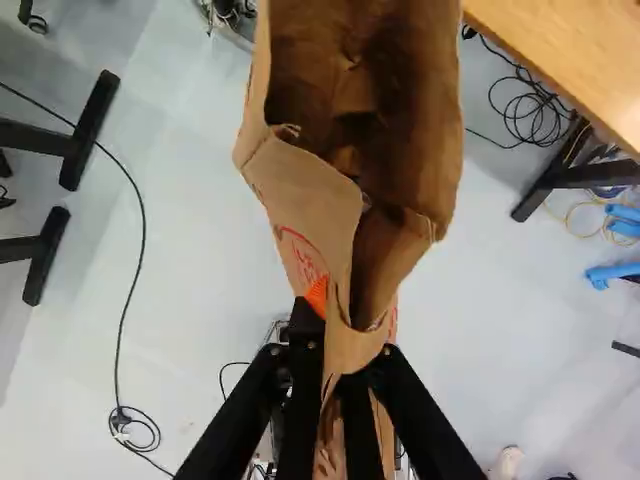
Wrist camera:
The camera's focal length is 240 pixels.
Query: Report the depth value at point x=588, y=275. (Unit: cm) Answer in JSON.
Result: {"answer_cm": 120.1}
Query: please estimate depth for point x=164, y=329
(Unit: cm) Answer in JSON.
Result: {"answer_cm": 130.0}
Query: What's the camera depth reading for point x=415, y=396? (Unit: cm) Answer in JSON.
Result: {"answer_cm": 10.0}
